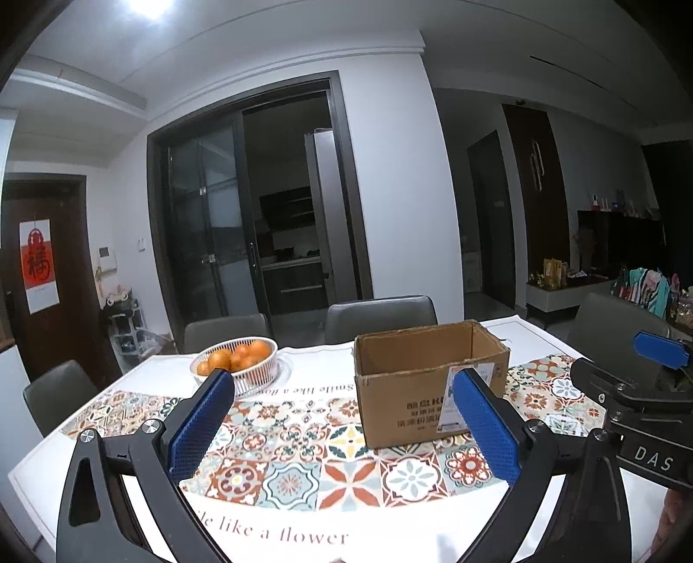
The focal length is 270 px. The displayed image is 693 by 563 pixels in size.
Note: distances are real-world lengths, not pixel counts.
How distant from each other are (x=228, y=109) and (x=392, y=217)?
4.623 ft

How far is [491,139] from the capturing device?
2380 mm

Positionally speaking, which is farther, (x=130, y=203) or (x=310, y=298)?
(x=310, y=298)

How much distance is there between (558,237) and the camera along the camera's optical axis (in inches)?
83.99

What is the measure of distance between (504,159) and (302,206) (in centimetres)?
269.3

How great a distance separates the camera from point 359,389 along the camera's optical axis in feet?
1.17

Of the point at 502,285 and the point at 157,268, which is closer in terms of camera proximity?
the point at 157,268

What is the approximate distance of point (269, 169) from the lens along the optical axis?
3.40m

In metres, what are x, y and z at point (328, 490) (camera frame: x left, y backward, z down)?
(0.022, -0.312, 0.285)

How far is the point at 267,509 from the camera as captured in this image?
0.903 ft

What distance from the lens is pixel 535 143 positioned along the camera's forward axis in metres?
1.89

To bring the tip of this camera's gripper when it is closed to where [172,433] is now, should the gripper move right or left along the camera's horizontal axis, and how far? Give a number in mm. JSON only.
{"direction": "left", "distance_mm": 56}

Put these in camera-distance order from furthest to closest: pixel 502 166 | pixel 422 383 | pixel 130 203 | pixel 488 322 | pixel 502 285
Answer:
pixel 502 285
pixel 502 166
pixel 130 203
pixel 488 322
pixel 422 383

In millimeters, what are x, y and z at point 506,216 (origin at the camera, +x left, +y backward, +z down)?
(-1877, -2560, -896)

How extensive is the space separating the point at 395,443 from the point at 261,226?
12.536ft

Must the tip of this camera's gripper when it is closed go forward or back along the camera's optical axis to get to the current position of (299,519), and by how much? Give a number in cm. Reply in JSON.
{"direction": "forward", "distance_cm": 12.9}

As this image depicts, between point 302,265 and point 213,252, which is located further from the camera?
point 302,265

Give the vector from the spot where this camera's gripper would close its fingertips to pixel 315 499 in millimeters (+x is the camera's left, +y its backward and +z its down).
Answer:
(39, -165, 256)

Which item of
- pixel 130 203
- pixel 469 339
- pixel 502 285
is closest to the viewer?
pixel 469 339

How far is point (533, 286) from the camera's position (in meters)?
2.14

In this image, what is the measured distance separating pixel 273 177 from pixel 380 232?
2.59 metres

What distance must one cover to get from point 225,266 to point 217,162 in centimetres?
77.6

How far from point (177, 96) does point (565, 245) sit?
3.96 m

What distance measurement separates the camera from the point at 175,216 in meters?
1.70

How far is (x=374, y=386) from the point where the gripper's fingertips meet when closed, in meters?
0.24

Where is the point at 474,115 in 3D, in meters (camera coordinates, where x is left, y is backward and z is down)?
(-1.554, -2.357, -2.131)

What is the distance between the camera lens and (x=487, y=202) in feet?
9.67
